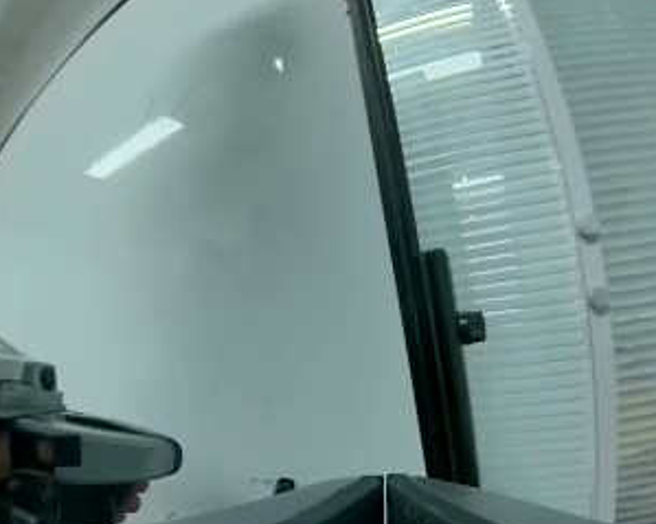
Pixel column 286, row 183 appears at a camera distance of 0.290 meters.
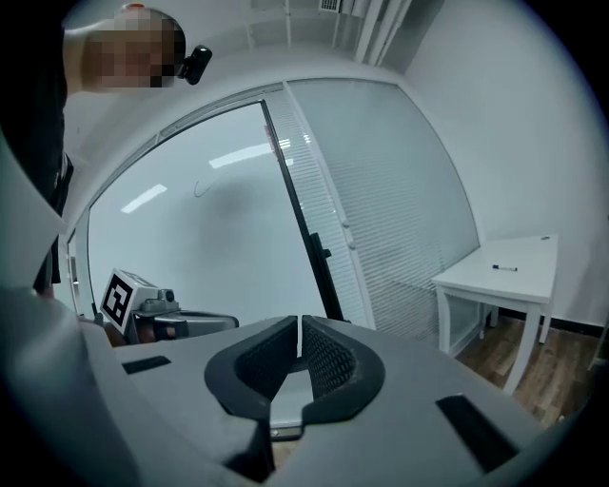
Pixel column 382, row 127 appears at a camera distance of 0.738 meters.
